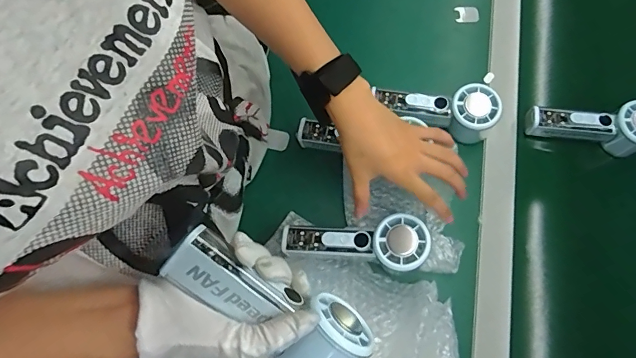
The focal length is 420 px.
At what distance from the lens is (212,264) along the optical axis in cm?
30.4

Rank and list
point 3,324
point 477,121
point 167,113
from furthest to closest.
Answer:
1. point 477,121
2. point 3,324
3. point 167,113

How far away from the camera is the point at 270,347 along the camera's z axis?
0.285 m

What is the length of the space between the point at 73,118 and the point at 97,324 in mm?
167

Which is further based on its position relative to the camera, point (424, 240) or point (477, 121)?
point (477, 121)

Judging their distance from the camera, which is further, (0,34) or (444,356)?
(444,356)

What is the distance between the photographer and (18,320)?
30.0cm

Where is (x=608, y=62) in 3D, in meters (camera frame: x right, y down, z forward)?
(0.549, -0.219, 0.716)

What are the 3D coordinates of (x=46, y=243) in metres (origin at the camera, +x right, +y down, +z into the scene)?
(-0.116, 0.027, 0.199)

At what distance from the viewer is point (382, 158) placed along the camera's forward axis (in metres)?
0.385

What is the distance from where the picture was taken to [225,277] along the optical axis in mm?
305

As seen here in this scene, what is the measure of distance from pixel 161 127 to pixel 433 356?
30.7cm

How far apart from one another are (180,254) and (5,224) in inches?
5.10

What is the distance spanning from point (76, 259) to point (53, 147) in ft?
0.532

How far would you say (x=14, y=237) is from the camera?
18.7cm

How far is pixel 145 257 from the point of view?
0.343m

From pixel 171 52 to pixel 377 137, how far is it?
0.687 feet

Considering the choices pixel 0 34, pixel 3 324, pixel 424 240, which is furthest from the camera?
pixel 424 240

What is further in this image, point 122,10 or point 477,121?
point 477,121

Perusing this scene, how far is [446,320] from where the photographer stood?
0.407 meters

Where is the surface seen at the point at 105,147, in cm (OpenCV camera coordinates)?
(-9.6, -1.5, 20.4)

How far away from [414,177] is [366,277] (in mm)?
140

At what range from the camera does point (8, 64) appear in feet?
0.571
